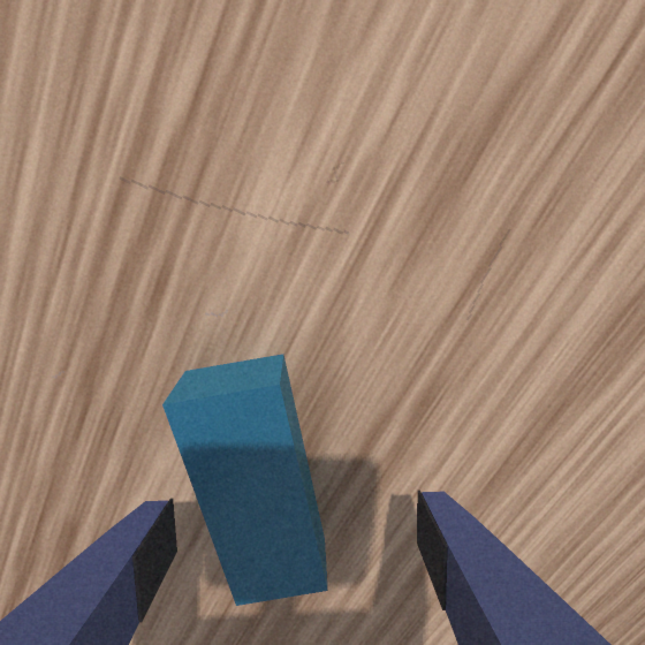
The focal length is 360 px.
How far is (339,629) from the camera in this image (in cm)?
16.4

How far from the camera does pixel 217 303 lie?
0.111m

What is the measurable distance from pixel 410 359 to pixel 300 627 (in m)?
0.138

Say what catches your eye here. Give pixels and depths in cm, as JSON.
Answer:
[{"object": "block", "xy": [251, 477], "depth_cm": 10.8}]

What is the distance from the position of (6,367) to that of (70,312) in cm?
3.0

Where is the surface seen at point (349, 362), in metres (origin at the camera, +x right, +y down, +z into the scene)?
(0.009, 0.013, 0.120)

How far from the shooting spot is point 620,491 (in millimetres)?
145

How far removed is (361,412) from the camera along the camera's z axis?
12.7cm

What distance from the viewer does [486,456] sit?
136 mm

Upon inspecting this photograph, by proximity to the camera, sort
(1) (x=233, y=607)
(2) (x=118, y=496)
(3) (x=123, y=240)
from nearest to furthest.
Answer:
(3) (x=123, y=240) → (2) (x=118, y=496) → (1) (x=233, y=607)

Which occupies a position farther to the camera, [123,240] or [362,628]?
[362,628]

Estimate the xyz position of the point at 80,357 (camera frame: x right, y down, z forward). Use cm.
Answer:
(-7.7, 1.1, 11.5)

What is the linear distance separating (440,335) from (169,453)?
10.3cm

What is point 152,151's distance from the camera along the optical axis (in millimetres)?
96

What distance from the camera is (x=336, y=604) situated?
159 millimetres

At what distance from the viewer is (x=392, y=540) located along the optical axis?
148 mm

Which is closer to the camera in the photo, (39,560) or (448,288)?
(448,288)

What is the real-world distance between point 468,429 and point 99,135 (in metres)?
0.147
